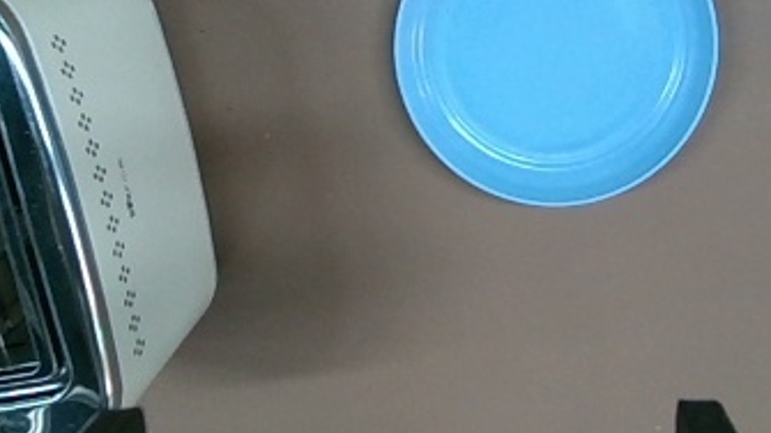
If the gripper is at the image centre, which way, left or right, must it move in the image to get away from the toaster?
Right
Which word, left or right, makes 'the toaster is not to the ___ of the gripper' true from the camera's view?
Right
